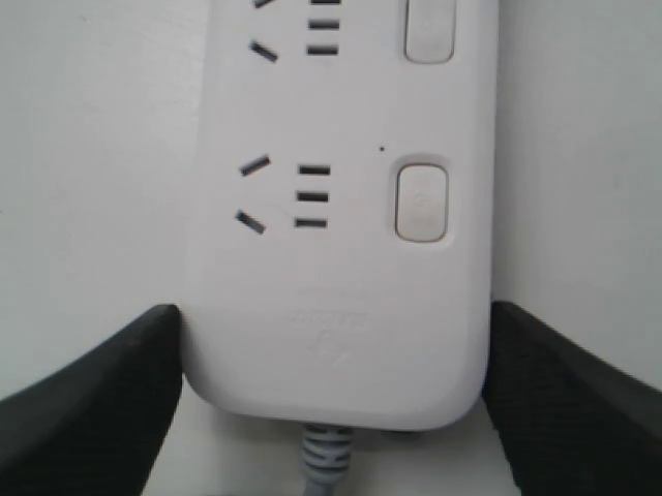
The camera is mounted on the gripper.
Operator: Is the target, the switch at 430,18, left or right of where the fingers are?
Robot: I'd say right.
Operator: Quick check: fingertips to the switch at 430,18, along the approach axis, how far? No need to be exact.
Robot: Roughly 0.03m.
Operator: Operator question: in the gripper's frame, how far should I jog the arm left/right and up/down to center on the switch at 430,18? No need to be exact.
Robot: It's 0.02m to the right and 0.08m up in the gripper's frame.
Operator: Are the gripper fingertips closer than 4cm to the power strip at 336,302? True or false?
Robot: True.
